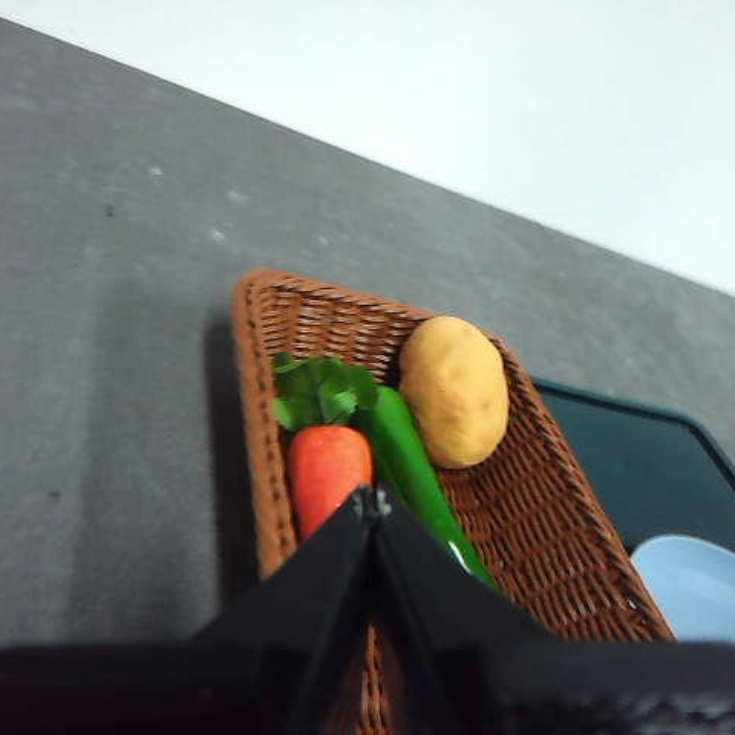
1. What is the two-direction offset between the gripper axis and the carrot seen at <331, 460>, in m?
The alignment correction needed for the carrot seen at <331, 460> in the end effector's frame is 0.020 metres to the left and 0.083 metres down.
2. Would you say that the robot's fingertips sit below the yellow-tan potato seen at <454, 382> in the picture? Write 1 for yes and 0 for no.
1.
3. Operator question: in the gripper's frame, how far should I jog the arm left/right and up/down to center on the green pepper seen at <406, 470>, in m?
The sideways and vertical offset from the gripper's axis to the green pepper seen at <406, 470> is 0.017 metres to the right and 0.106 metres down.
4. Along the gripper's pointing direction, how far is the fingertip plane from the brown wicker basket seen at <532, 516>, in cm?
Roughly 22.8 centimetres.
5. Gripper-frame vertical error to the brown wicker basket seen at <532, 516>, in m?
The gripper should go 0.141 metres down.
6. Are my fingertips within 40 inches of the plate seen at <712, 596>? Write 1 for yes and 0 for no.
1
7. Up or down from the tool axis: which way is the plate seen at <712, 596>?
In the end effector's frame, pointing straight at the plate seen at <712, 596> requires the gripper to move down.
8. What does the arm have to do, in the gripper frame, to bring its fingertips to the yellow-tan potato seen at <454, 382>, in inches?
Go 1.8 inches to the right, 2.9 inches down and 10.2 inches forward.
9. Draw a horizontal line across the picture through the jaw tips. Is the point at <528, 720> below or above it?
In the picture, the point at <528, 720> is below the jaw tips.
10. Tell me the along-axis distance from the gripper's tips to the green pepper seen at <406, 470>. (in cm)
Close to 21.6 centimetres.
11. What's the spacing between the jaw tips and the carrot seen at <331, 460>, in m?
Distance is 0.204 metres.
